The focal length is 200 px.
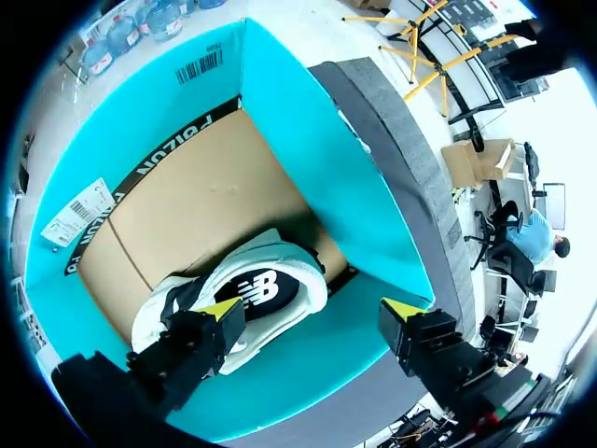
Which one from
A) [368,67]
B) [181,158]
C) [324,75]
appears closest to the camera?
[181,158]

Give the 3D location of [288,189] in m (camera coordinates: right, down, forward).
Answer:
(-0.030, -0.051, 0.243)

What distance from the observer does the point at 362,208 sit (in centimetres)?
15.0

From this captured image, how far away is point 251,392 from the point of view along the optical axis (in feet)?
0.484

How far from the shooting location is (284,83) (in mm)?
112

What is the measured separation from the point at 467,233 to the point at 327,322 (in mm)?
2121

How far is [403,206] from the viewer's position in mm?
313

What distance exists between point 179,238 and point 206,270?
0.178 feet

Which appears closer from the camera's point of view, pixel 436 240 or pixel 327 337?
pixel 327 337

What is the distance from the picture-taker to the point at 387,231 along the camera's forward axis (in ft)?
0.462

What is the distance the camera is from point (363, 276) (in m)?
0.239

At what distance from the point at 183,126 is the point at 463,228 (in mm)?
2149

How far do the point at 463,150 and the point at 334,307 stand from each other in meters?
1.712

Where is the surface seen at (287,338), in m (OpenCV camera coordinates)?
(-0.030, 0.133, 0.212)

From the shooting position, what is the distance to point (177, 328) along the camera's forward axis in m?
0.062

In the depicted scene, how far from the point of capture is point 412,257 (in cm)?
13.1

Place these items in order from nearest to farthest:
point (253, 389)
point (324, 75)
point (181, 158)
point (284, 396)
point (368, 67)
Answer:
point (284, 396)
point (253, 389)
point (181, 158)
point (324, 75)
point (368, 67)

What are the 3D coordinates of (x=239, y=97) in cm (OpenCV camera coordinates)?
(-8.8, -15.9, 18.5)

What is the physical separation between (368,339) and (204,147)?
279 mm

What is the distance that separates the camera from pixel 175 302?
154 mm

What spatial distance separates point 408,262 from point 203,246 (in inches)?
8.88

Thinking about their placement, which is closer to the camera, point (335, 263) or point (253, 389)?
point (253, 389)

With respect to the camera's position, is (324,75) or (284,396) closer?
(284,396)
